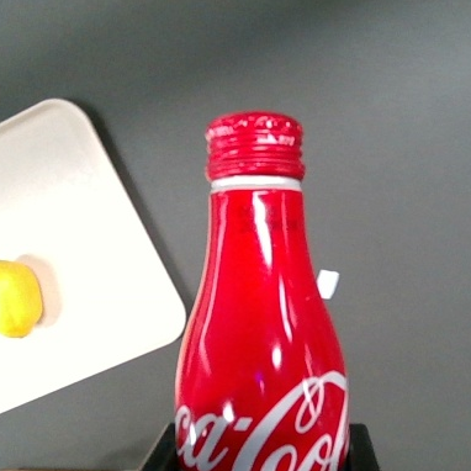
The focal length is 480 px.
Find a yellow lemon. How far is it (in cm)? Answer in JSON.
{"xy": [6, 286], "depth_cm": 46.1}
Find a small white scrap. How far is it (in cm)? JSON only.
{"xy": [327, 278], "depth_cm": 48.7}
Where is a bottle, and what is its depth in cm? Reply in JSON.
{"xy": [262, 385], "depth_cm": 11.3}
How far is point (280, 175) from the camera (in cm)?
12.5
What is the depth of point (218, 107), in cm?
45.4
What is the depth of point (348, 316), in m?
0.50
